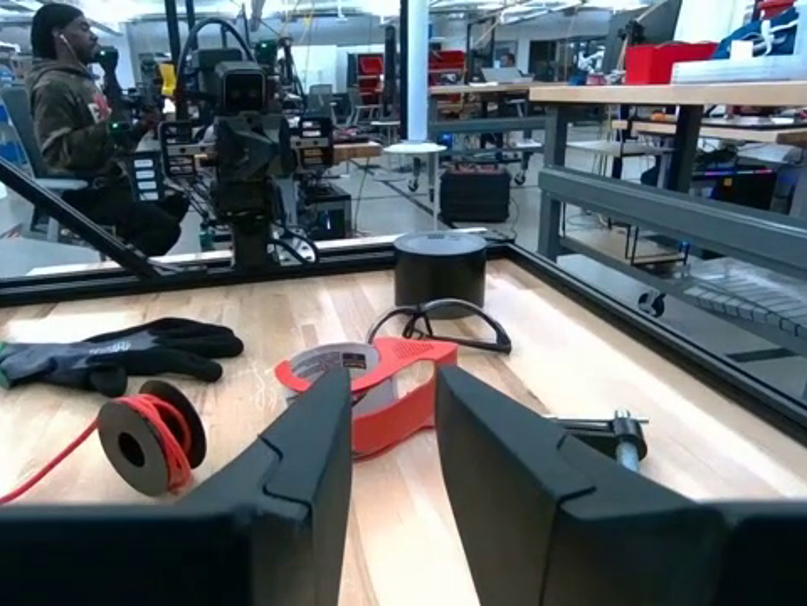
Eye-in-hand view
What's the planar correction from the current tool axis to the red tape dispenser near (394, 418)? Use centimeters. Move 2.7 cm to the right and 15.7 cm down.
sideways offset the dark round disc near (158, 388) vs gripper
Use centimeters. I'd say 13.1 cm to the left.
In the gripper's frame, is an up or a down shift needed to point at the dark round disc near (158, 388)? In the gripper's own frame, the vertical direction toward the dark round disc near (158, 388) is down.
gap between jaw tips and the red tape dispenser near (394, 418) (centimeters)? About 28.1 cm straight-line.
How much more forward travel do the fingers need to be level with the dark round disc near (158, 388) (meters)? About 0.217 m along the axis.
